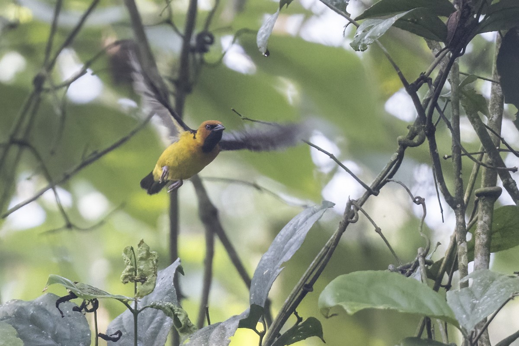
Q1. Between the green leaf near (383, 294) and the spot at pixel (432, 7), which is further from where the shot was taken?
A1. spot at pixel (432, 7)

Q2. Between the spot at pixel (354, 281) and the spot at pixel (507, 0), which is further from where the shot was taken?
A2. spot at pixel (507, 0)

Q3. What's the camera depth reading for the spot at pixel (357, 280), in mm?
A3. 792

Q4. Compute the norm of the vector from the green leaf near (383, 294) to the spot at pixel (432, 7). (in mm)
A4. 364

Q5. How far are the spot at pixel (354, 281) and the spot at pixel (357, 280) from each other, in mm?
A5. 4

